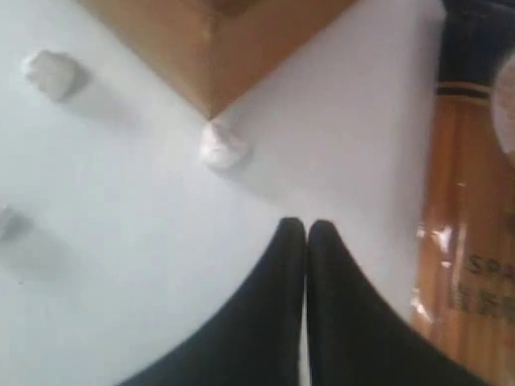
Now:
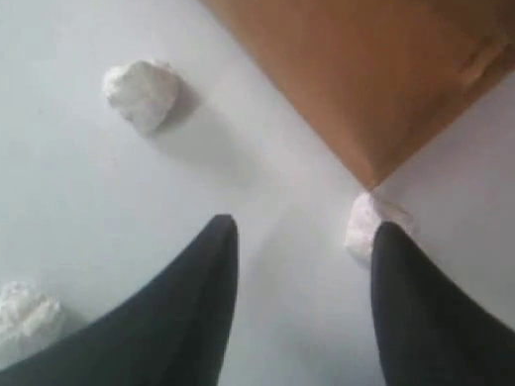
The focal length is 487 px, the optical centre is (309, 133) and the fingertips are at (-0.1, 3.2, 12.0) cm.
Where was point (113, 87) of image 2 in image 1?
[27, 68]
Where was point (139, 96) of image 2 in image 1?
[46, 74]
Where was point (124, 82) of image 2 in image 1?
[34, 64]
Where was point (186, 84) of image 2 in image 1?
[80, 65]
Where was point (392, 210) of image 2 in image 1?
[230, 134]
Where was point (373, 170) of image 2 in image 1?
[205, 103]
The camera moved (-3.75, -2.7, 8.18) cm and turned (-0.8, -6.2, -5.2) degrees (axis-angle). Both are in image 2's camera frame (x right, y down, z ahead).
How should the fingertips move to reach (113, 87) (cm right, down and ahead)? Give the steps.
Match in image 1: (27, 68)
Lens distortion: small
Corrected for the turn = (27, 68) rotated by (0.8, 6.2, 5.2) degrees = (100, 43)
Disparity in y = 43 − 87 = -44 px
Pixels from centre = 43 − 133 = -90 px
Depth = (focal length × move down − pixels from centre × move ahead) / disparity = (487 × (-2.7) − (-90) × 8.18) / (-44) = (-1314.9 − (-736.2)) / (-44) = -578.7 / (-44) = 13.2 cm
Right of the camera = (x − centre x) × depth / focal length = (113 − 309) × 13.2 / 487 = -5.3 cm
Down from the camera = (y − centre y) × depth / focal length = (87 − 133) × 13.2 / 487 = -1.2 cm
From the fingertips = (right, down, depth) − fingertips = (-5.3, -1.2, 13.2) − (-0.1, 3.2, 12.0) = (-5.2, -4.4, 1.2) cm
Between the fingers? no
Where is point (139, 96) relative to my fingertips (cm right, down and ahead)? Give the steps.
Match in image 1: (46, 74)
Lens distortion: small
Corrected for the turn = (46, 74) rotated by (0.8, 6.2, 5.2) degrees = (116, 50)
Disparity in y = 50 − 96 = -46 px
Pixels from centre = 50 − 133 = -83 px
Depth = (focal length × move down − pixels from centre × move ahead) / disparity = (487 × (-2.7) − (-83) × 8.18) / (-46) = (-1314.9 − (-678.94)) / (-46) = -635.96 / (-46) = 13.8 cm
Right of the camera = (x − centre x) × depth / focal length = (139 − 309) × 13.8 / 487 = -4.8 cm
Down from the camera = (y − centre y) × depth / focal length = (96 − 133) × 13.8 / 487 = -1.0 cm
From the fingertips = (right, down, depth) − fingertips = (-4.8, -1.0, 13.8) − (-0.1, 3.2, 12.0) = (-4.7, -4.2, 1.8) cm
Between the fingers? no
